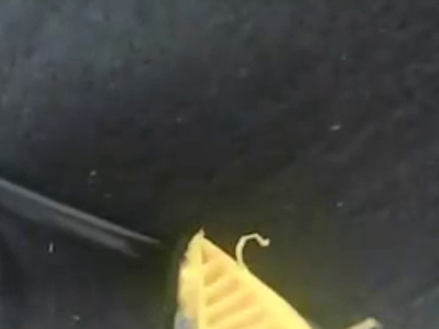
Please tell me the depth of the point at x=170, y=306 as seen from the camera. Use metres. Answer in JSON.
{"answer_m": 0.120}
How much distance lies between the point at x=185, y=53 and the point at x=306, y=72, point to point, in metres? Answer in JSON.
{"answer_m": 0.017}
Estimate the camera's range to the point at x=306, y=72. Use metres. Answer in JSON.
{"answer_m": 0.109}
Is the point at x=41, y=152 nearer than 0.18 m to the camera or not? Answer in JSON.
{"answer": true}
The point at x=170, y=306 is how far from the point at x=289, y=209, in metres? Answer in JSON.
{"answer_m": 0.023}
